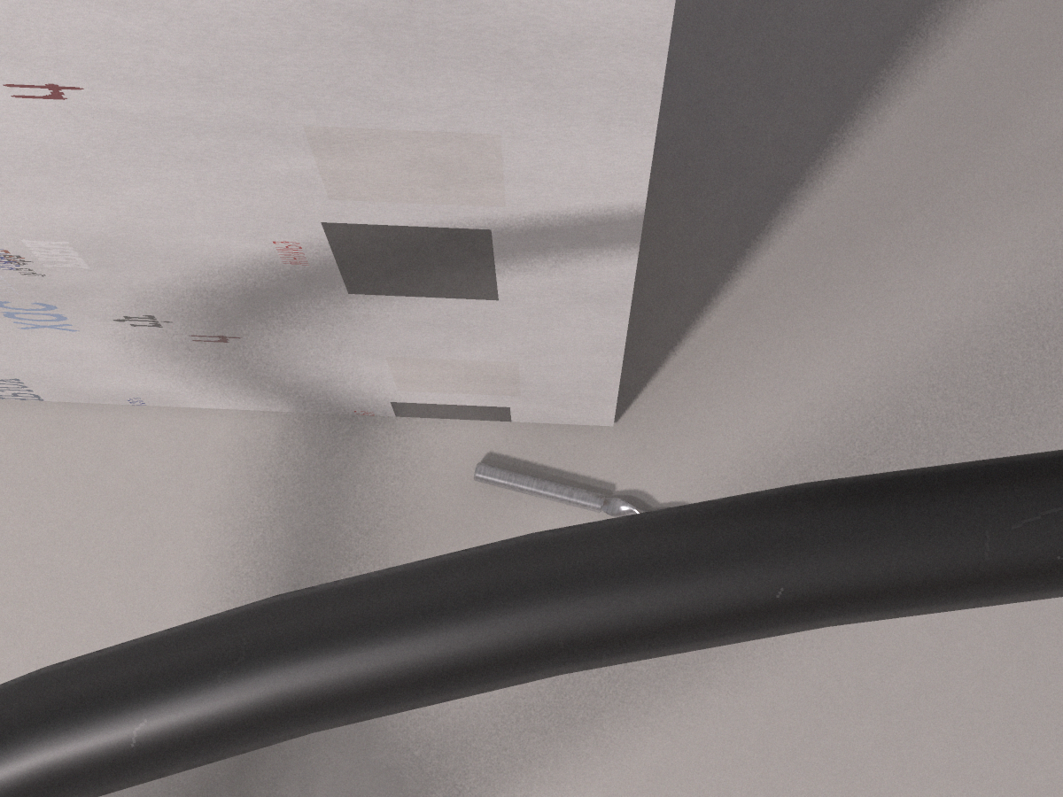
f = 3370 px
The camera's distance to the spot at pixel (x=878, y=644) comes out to 557mm.
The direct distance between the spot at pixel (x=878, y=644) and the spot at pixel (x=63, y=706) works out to 258mm.
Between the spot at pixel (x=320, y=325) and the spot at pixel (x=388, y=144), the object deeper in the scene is the spot at pixel (x=320, y=325).
